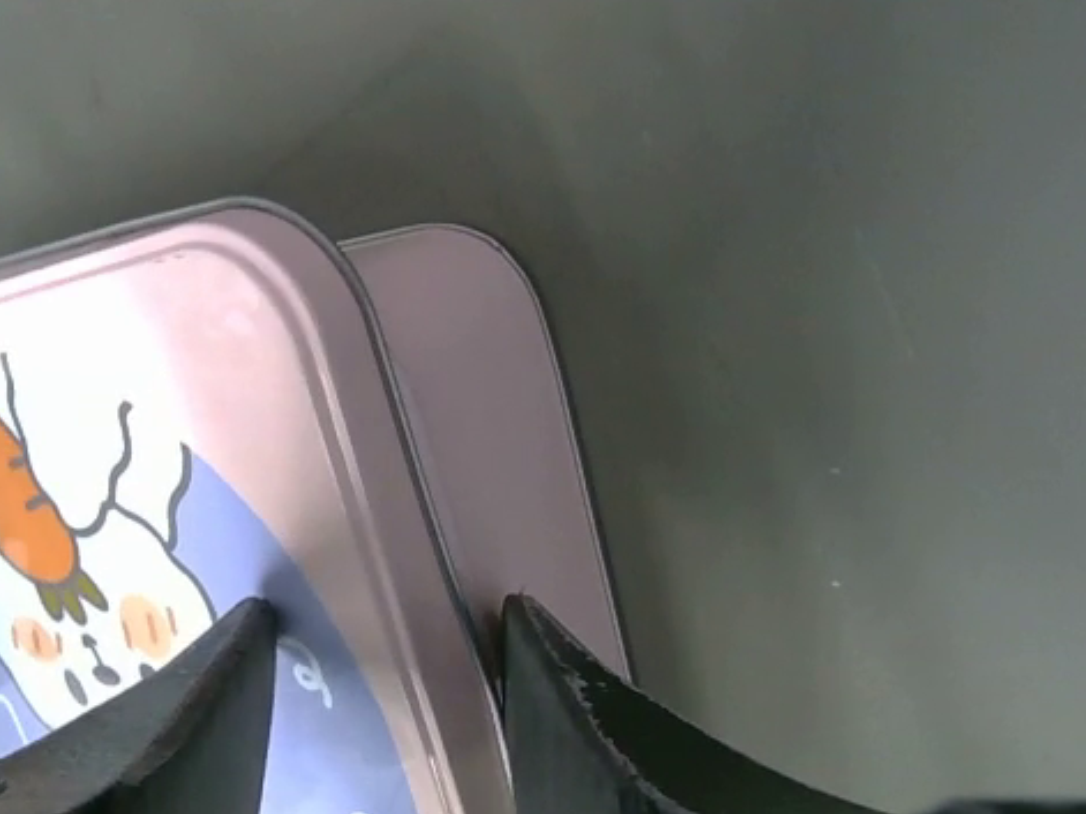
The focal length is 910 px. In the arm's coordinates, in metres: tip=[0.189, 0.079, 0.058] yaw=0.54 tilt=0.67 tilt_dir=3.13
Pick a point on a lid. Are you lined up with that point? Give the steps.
Lid: at (137, 434)
Where the gripper would land if lowered straight down: (387, 611)
Offset right in the picture ≈ -0.035 m
Offset up in the picture ≈ 0.029 m
Picture right, in the arm's axes = (cos(yaw), sin(yaw)) = (cos(0.54), sin(0.54)) = (0.858, 0.514)
Picture up, in the arm's axes = (-sin(yaw), cos(yaw)) = (-0.514, 0.858)
Move = offset right · picture right + offset up · picture up = -0.035 · (0.858, 0.514) + 0.029 · (-0.514, 0.858) = (-0.045, 0.007) m
Goal = tip + move = (0.189, 0.079) + (-0.045, 0.007) = (0.144, 0.086) m
Length of the move = √((-0.045)² + 0.007²) = 0.046 m
Lined up (within 0.02 m)? 0.046 ≥ 0.02, so no
